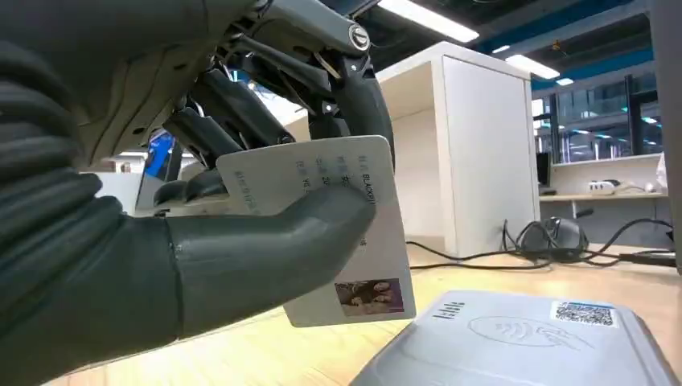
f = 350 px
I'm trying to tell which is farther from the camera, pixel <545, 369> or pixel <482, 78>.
pixel <482, 78>
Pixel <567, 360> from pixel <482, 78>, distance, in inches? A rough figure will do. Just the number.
14
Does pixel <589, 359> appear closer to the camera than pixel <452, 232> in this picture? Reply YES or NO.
YES
